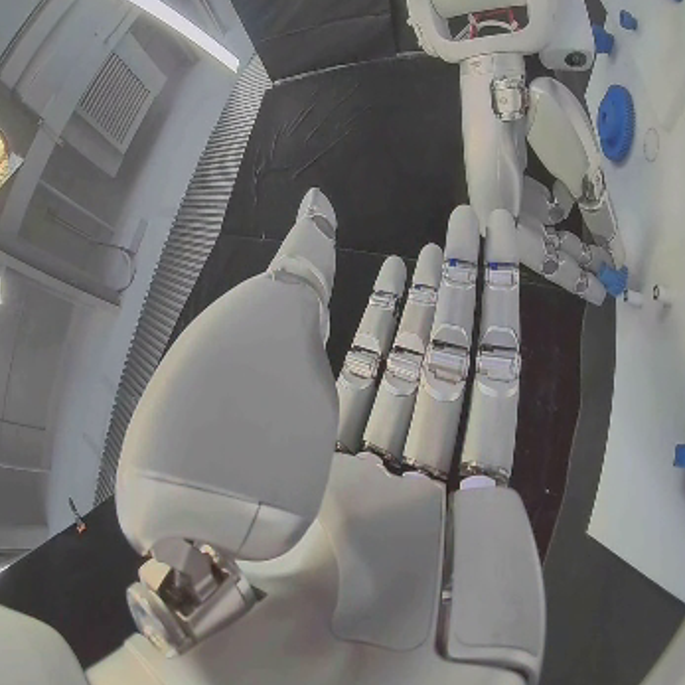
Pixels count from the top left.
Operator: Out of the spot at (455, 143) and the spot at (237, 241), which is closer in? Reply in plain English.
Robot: I'd say the spot at (455, 143).
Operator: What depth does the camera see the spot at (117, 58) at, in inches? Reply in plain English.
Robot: Estimated at 38.5 inches.
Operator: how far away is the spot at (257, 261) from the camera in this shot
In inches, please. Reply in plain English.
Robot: 36.5 inches.
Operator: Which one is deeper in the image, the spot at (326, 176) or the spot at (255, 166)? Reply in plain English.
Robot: The spot at (255, 166) is the more distant one.
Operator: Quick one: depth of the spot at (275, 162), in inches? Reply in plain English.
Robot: Somewhere near 40.2 inches.
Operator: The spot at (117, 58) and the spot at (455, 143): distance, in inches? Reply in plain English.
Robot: Roughly 87.1 inches in a straight line.
